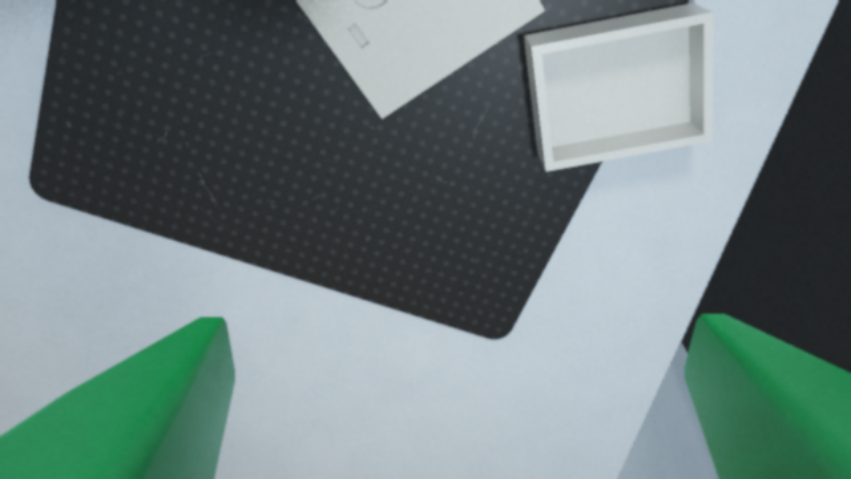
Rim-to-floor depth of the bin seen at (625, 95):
1.0 inches
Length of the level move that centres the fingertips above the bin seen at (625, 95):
5.2 inches
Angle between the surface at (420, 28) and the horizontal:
0 deg
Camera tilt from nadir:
28 deg
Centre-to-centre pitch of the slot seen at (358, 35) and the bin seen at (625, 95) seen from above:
6.5 inches
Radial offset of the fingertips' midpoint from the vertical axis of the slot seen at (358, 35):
1.6 inches
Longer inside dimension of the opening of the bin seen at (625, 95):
3.8 inches
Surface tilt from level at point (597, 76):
0 deg
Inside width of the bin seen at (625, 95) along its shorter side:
2.7 inches
